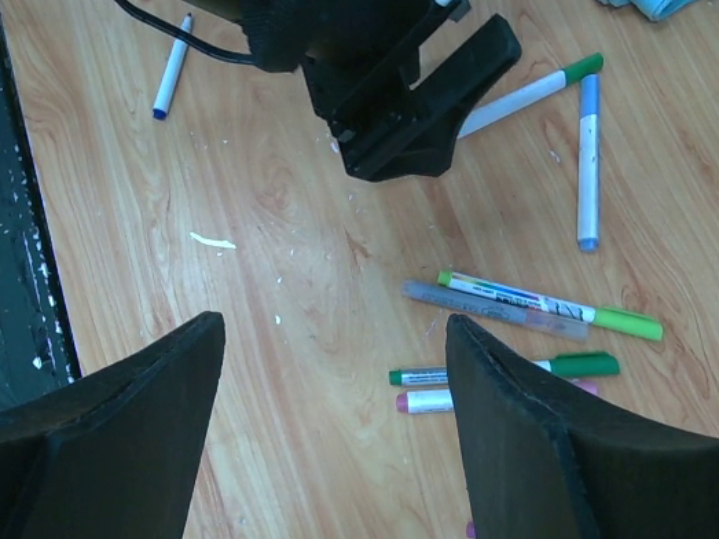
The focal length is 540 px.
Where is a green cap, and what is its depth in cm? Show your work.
Position in the image: (617, 319)
Endpoints: (596, 314), (663, 330)
Span in pixels = √((663 - 596)² + (330 - 314)²) = 69 px
Real span ≈ 4.1 cm
Distance = focal length × real span / span in pixels = 540 × 4.1 / 69 = 32.1 cm
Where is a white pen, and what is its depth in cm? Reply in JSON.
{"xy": [587, 165], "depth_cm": 35.3}
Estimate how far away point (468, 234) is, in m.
0.359
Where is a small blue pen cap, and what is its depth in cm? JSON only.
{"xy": [590, 83], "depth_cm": 36.5}
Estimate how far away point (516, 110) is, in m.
0.371
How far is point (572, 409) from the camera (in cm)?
8.3
